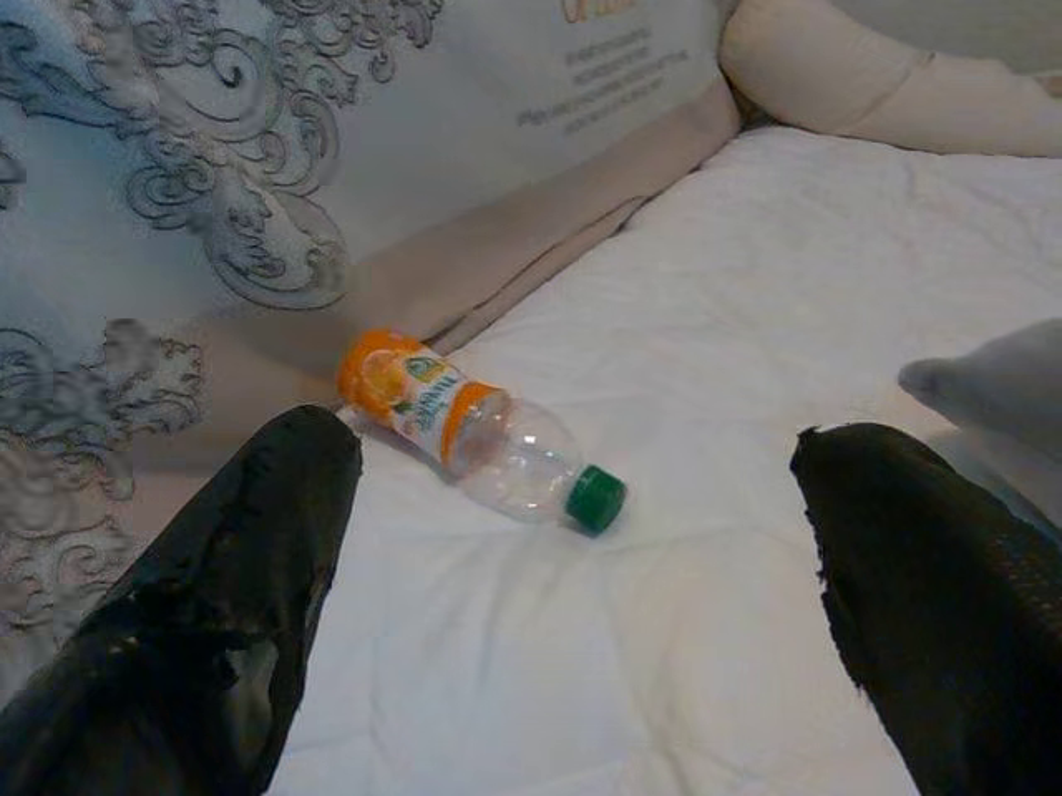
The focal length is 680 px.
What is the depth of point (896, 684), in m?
0.077
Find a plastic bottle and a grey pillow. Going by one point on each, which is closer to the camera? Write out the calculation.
Plastic bottle: at (506, 451), depth ≈ 36.2 cm
Grey pillow: at (1001, 390), depth ≈ 31.5 cm
Comparison: 31.5 < 36.2
Closer to the camera: grey pillow
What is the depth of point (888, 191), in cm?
78.5
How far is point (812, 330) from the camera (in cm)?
52.0
